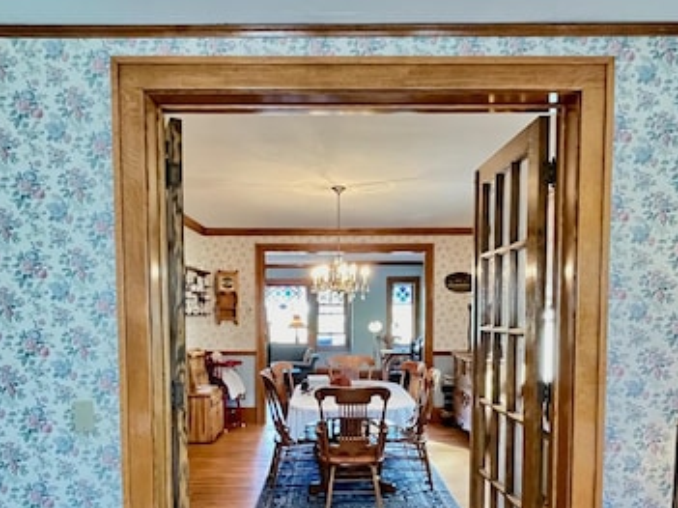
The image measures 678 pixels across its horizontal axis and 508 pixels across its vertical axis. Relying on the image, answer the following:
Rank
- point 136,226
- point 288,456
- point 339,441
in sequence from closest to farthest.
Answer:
point 136,226
point 339,441
point 288,456

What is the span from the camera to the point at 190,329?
6.54 meters

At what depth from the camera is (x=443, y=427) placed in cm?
661

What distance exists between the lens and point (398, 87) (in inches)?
77.7

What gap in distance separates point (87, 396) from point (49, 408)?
0.14m

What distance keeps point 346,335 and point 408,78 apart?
402 inches

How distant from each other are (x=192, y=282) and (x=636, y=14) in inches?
207

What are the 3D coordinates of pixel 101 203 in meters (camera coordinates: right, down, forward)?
(-0.81, -0.16, 1.92)

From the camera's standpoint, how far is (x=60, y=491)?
1.82 metres

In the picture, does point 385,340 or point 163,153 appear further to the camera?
point 385,340

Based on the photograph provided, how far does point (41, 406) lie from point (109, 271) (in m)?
0.52

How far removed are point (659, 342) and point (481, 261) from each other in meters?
1.10

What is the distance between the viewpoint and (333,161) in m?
3.86

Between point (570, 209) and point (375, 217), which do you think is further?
point (375, 217)

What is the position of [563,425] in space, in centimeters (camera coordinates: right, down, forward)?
(80, 62, 190)

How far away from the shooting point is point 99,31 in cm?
198

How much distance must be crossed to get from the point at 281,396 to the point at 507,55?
3431 millimetres

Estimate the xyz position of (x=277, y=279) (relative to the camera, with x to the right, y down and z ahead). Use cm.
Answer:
(-133, 61, 1186)

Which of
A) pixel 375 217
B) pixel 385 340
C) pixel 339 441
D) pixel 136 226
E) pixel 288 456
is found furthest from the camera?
pixel 385 340

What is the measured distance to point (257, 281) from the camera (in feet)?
23.3

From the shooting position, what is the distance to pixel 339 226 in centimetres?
667

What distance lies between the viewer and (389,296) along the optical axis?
11861 millimetres
